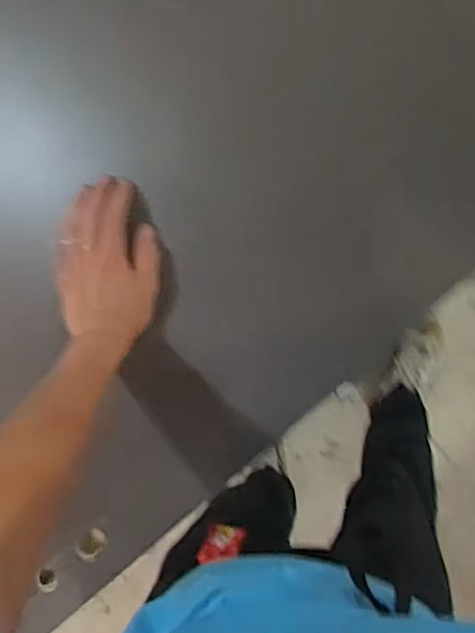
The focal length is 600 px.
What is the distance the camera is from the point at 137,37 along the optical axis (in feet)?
2.609

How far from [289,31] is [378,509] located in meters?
0.704

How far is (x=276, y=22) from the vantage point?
74.7cm

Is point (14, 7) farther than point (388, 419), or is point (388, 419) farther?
point (388, 419)

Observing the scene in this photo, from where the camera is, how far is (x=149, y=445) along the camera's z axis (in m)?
0.763

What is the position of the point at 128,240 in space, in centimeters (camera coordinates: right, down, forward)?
(-11.3, -8.1, 63.2)

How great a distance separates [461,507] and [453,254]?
3.000 feet

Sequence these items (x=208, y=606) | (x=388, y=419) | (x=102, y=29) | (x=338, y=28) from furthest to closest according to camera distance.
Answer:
(x=388, y=419)
(x=102, y=29)
(x=338, y=28)
(x=208, y=606)

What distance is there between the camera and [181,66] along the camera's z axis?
0.808m

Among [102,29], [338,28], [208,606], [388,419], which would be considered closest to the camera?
[208,606]

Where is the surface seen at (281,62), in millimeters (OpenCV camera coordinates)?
(58, -343, 765)

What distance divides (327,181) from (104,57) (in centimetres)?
35.4

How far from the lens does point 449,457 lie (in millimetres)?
1390

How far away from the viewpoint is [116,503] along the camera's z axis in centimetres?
74.9

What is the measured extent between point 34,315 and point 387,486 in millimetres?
584

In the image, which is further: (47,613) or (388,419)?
(388,419)

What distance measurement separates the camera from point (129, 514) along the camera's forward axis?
2.446 ft

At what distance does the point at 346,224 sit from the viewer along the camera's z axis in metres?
0.760

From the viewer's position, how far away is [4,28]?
756mm

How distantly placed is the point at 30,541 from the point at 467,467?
3.811 feet

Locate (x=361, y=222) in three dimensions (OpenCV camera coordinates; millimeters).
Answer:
(158, -121, 744)

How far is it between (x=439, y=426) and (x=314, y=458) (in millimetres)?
301

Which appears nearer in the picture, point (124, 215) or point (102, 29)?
point (124, 215)
